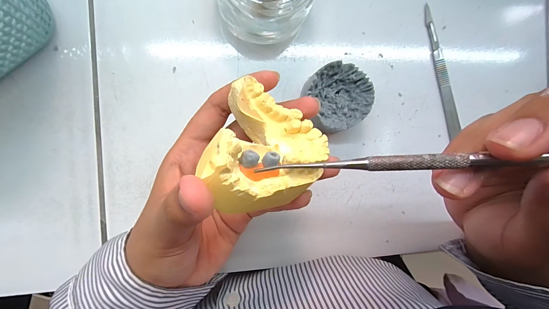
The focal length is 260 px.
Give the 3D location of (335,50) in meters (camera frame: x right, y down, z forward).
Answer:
(0.052, -0.088, 0.222)

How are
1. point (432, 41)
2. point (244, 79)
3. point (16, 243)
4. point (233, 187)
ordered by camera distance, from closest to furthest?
point (233, 187) < point (244, 79) < point (16, 243) < point (432, 41)

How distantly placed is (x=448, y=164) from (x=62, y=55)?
24.8 centimetres

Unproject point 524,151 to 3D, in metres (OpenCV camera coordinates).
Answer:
(0.068, -0.001, 0.071)

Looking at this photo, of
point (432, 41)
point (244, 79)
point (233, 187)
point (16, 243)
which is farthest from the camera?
point (432, 41)

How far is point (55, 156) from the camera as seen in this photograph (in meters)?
0.19

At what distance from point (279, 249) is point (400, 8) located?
0.769 ft

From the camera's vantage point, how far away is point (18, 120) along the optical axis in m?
0.19

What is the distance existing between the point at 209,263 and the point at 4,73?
0.622 feet

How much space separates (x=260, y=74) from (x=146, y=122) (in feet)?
0.36

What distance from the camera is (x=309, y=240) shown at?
22.4 centimetres

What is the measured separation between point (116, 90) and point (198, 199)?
0.520 ft

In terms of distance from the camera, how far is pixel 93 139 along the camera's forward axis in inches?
7.78

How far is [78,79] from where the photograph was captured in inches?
7.66

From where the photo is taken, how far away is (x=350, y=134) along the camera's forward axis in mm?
227

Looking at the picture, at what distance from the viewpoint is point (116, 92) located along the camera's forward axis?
198 millimetres

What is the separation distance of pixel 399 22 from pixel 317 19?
74 mm

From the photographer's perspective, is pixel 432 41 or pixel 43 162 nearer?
pixel 43 162

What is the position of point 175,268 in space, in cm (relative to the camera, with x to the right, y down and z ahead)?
(-5.2, 6.0, 13.8)

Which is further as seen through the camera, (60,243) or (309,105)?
(60,243)

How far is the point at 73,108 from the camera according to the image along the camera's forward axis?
19.5cm

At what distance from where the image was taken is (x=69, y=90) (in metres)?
0.19

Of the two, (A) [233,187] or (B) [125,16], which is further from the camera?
(B) [125,16]
